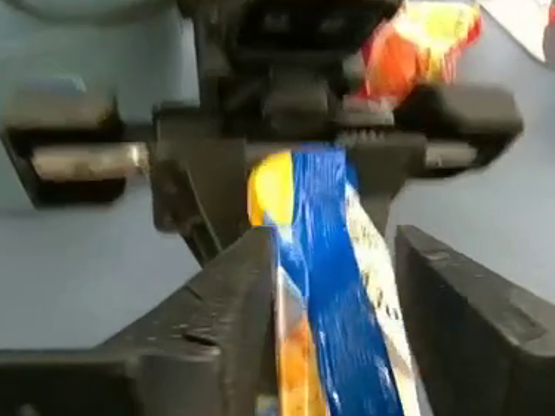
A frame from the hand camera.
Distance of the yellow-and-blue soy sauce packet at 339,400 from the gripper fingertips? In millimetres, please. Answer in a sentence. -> Measured at the fingertips, my distance to the yellow-and-blue soy sauce packet at 339,400 is 32 mm.
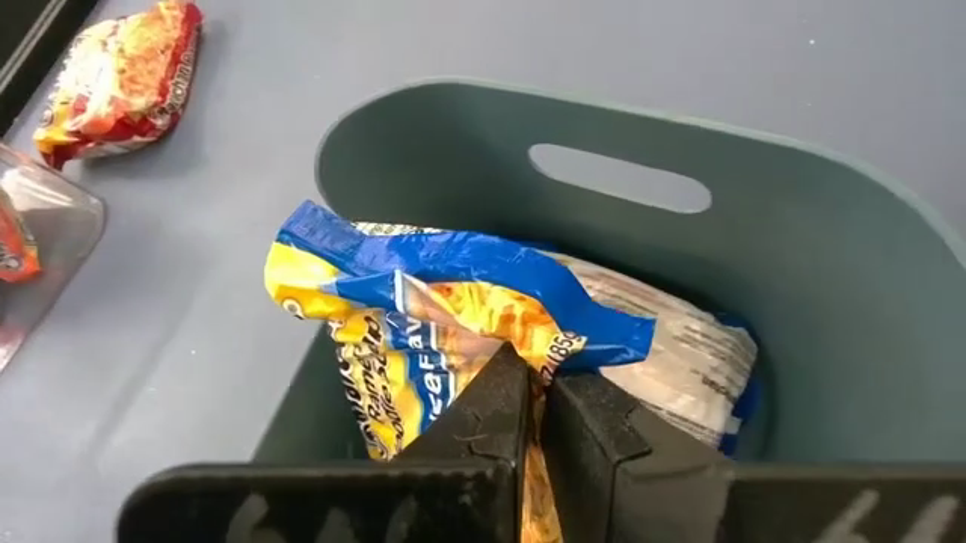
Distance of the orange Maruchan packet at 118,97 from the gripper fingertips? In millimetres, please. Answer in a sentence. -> Measured at the fingertips, my distance to the orange Maruchan packet at 118,97 is 381 mm.
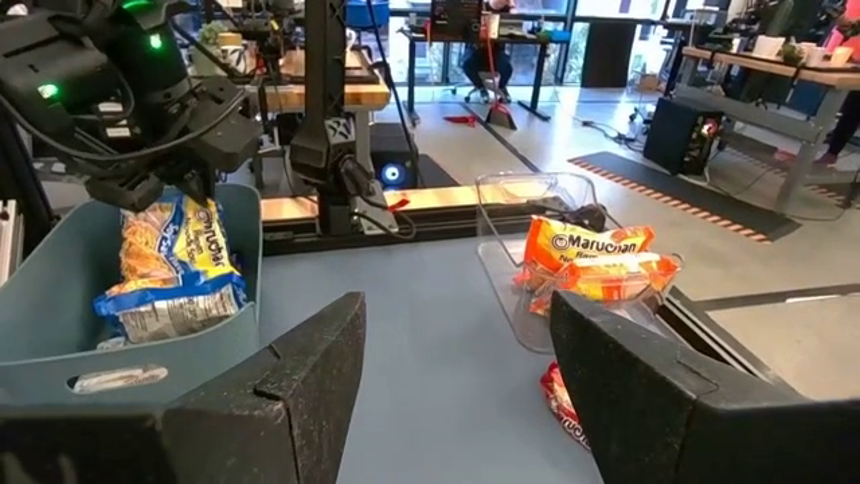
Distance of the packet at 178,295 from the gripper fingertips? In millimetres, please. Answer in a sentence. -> Measured at the fingertips, my distance to the packet at 178,295 is 326 mm.
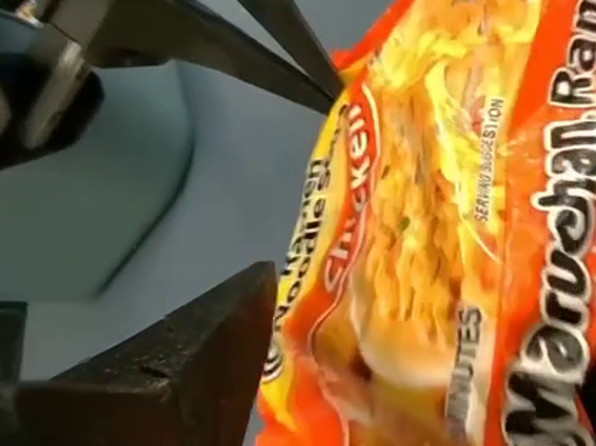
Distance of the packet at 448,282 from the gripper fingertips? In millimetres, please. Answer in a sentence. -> Measured at the fingertips, my distance to the packet at 448,282 is 27 mm.
